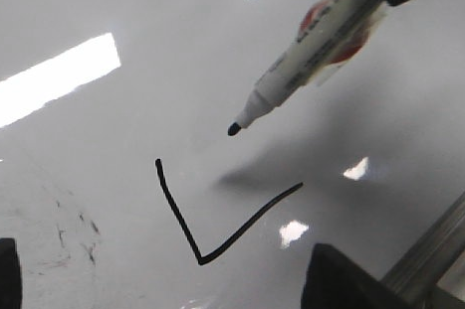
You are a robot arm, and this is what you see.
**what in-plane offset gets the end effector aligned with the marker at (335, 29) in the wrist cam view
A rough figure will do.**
0.07 m to the right; 0.04 m up

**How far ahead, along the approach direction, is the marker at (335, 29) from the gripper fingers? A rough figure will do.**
0.10 m

